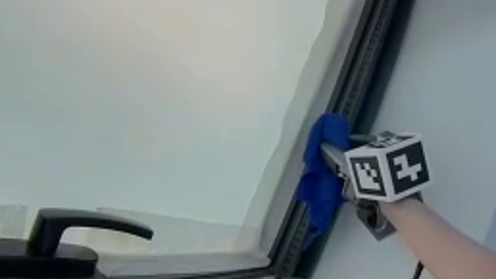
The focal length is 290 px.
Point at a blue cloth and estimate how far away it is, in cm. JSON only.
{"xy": [318, 183], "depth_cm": 48.7}
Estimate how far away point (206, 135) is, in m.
0.37
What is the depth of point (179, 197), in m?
0.36
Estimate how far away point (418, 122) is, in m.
0.51
